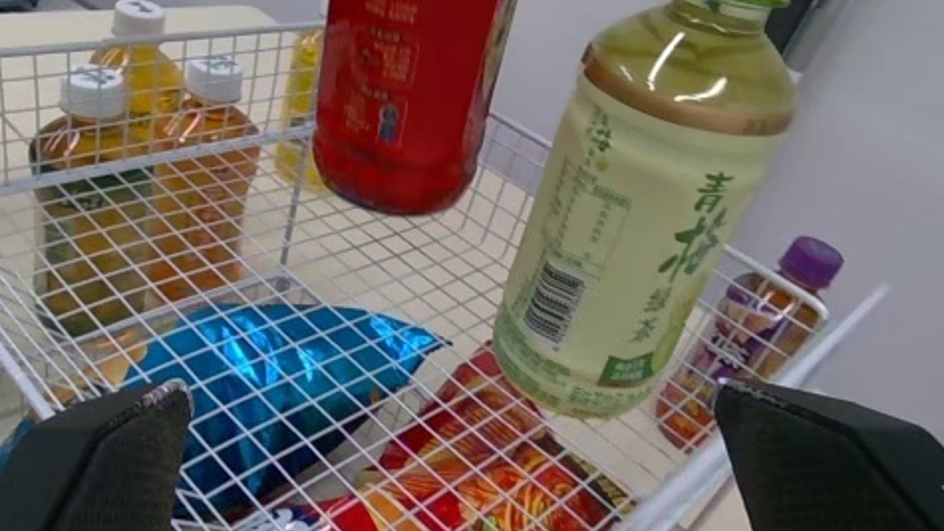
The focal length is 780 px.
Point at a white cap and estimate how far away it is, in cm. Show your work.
Pixel: (215, 78)
Edge pixels: (185, 79), (241, 79)
Apparent size = 241 - 185 = 56 px
True size ~ 2.8 cm
Distance from the camera = focal length * true size / apparent size = 780 * 2.8 / 56 = 39.0 cm
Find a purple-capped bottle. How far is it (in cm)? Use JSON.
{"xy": [762, 327], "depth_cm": 46.1}
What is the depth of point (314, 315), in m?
0.337
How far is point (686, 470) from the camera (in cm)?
15.0
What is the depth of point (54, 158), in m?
0.362
